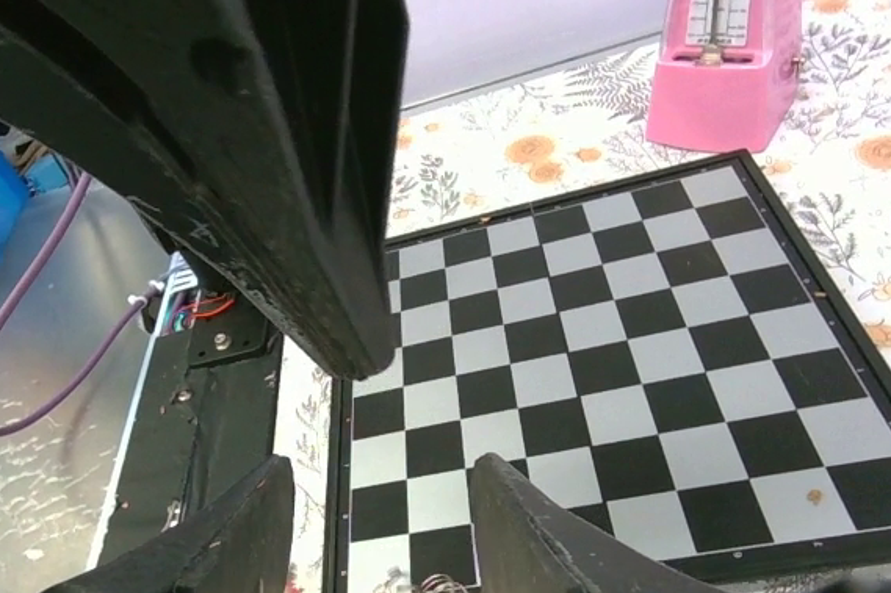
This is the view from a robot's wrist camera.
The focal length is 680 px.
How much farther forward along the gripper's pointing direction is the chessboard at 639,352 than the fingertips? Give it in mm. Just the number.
194
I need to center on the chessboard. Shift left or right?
right
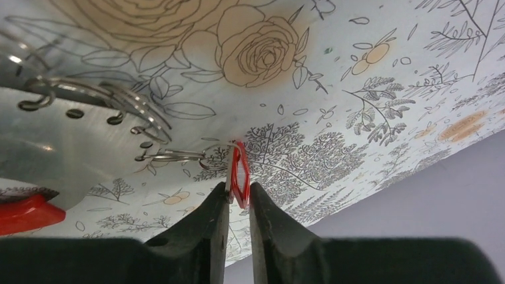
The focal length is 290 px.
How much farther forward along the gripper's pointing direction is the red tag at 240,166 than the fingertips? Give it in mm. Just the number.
5
